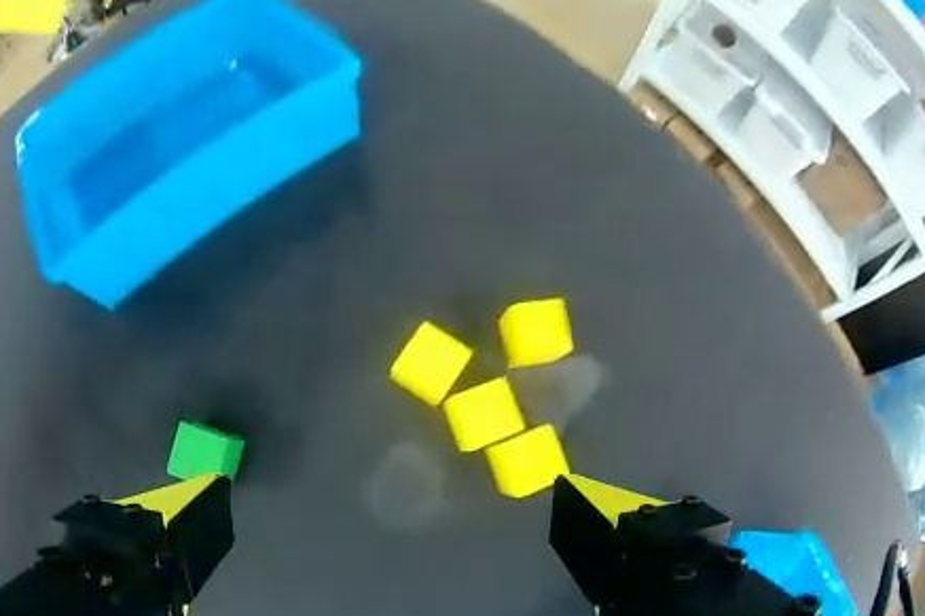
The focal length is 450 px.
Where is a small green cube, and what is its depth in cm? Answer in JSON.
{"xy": [204, 449], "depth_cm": 20.6}
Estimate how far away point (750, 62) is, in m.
0.822
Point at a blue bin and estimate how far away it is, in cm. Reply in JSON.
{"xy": [231, 96], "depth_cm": 31.0}
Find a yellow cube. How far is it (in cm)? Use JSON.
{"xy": [432, 358], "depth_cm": 22.2}
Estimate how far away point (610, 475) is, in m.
0.231
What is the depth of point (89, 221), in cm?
27.6
